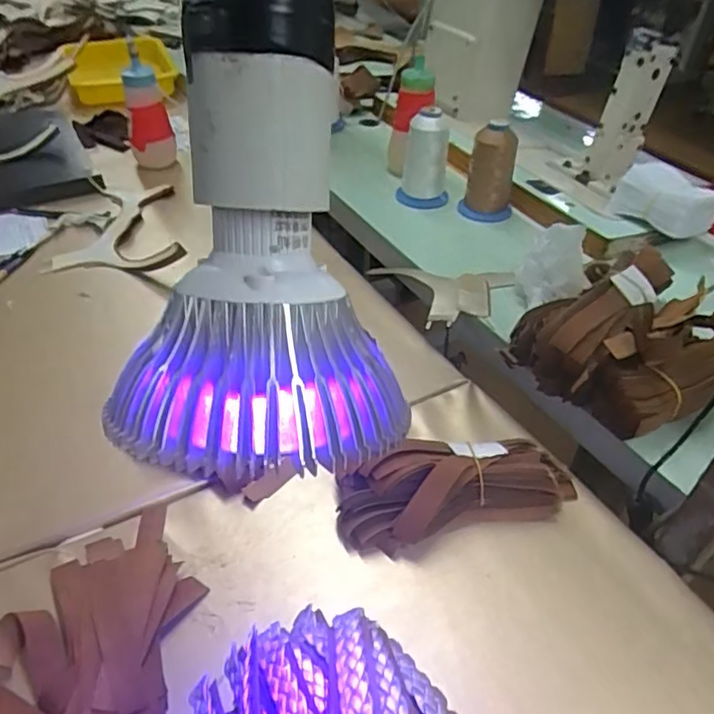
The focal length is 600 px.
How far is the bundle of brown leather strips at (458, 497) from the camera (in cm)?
47.6
